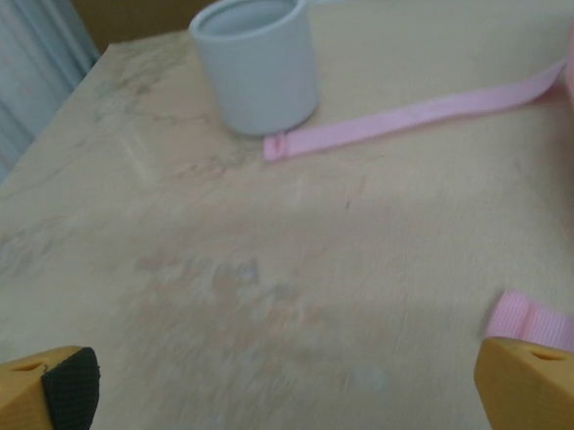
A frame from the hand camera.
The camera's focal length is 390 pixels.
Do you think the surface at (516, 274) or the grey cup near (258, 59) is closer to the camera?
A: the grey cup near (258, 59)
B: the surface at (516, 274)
B
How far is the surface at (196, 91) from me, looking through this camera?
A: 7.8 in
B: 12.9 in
B
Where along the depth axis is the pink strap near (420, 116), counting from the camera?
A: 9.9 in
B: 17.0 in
A
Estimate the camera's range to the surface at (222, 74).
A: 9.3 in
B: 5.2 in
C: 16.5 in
A
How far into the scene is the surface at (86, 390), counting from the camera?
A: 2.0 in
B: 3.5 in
B
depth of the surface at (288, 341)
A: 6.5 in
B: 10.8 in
A
